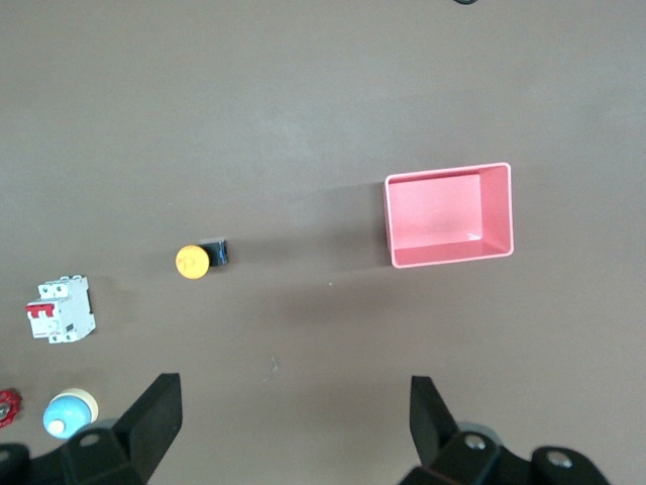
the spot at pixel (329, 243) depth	52.4 cm.
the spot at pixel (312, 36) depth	48.3 cm.
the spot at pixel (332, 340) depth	54.6 cm.
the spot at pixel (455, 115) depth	50.0 cm.
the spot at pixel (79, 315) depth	50.1 cm.
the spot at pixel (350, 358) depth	55.1 cm.
